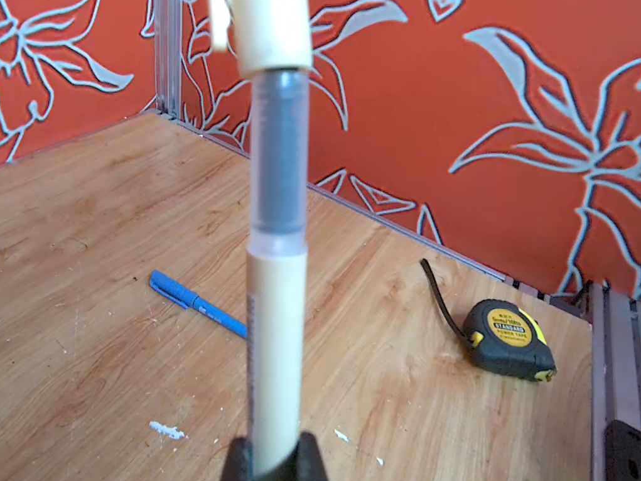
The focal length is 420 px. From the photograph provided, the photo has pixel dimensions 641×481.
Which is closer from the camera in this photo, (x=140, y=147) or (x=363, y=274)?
(x=363, y=274)

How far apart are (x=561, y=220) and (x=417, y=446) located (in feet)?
1.180

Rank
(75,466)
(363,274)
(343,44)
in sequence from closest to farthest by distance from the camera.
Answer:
(75,466)
(363,274)
(343,44)

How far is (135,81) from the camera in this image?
27.73 inches

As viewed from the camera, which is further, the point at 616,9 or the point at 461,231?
the point at 461,231

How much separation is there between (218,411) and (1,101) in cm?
49.4

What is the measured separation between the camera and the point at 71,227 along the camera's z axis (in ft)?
1.513

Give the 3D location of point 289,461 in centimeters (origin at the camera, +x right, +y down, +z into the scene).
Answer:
(-0.7, 4.1, 8.5)

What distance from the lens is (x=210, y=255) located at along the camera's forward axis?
1.573 ft

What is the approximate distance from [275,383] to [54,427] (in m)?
0.314

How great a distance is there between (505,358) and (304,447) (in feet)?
1.254

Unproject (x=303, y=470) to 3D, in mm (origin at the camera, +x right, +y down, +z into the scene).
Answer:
(-4, 41, 84)

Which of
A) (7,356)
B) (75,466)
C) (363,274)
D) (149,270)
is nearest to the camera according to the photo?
(75,466)

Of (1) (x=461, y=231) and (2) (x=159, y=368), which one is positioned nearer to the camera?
(2) (x=159, y=368)

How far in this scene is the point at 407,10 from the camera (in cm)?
54.6

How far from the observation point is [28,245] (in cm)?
42.7

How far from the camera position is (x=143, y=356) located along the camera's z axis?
1.196ft

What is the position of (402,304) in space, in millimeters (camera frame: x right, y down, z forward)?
(86, 65, 488)

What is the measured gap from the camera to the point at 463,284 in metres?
0.533

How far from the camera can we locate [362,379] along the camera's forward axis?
40.2cm

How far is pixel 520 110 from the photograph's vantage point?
543 millimetres

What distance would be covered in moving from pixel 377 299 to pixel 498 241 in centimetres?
24.0

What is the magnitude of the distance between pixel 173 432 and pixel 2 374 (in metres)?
0.150
